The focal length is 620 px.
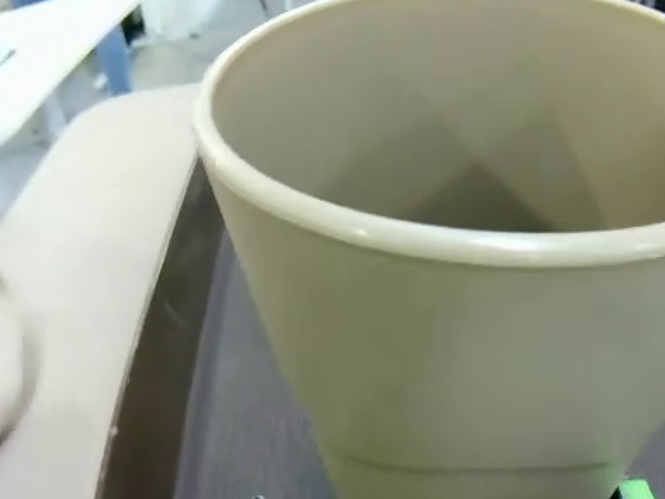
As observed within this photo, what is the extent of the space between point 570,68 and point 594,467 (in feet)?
0.240

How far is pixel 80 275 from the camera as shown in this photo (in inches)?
12.75

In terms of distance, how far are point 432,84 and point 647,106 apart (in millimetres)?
42

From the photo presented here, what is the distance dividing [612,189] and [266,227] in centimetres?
7.5

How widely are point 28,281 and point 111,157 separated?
0.131 m

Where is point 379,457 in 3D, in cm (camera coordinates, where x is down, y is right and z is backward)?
(3.2, 0.7, -9.1)

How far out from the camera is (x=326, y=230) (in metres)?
0.062

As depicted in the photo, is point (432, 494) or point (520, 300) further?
point (432, 494)

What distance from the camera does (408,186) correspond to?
12.6 centimetres

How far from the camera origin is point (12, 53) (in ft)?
2.549

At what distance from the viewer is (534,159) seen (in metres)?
0.121

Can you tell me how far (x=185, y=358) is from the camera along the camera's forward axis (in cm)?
25.8

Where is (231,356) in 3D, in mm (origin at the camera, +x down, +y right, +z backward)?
(45, -44, -260)

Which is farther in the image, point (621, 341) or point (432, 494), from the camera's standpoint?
point (432, 494)

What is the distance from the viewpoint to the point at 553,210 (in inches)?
4.83

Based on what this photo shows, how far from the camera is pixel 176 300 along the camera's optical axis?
0.274 meters

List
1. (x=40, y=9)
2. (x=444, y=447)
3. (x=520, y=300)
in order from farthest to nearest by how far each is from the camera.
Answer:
1. (x=40, y=9)
2. (x=444, y=447)
3. (x=520, y=300)

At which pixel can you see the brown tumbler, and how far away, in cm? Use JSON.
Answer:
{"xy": [490, 314], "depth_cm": 6.1}
